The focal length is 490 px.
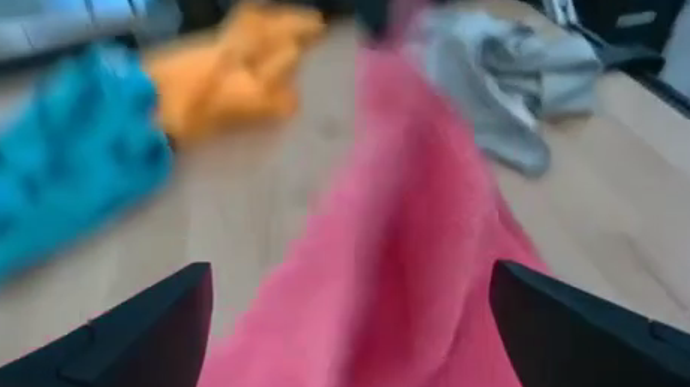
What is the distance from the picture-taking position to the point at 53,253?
322 millimetres

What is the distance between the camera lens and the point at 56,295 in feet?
0.966

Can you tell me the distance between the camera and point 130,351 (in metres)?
0.065

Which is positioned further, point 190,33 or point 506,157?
point 190,33

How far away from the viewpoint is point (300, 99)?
44.6cm

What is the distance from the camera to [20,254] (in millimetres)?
308

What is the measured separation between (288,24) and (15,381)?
51.0cm

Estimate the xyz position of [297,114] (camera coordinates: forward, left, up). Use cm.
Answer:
(42.9, 4.3, 7.0)

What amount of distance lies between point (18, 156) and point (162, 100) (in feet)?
0.395

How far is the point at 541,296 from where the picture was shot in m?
0.090

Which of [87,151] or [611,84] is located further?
[611,84]

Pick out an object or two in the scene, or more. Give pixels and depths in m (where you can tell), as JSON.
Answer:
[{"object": "pink towel", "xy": [397, 301]}, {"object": "blue towel", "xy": [53, 174], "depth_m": 0.360}]

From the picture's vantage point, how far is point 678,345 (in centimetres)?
7.0

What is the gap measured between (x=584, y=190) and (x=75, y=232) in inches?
13.69

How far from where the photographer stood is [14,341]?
0.269 meters

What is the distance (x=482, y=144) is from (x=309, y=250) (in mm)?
157

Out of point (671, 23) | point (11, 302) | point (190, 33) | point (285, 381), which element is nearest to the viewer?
point (285, 381)

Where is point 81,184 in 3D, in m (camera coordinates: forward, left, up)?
(0.358, 0.203, 0.007)
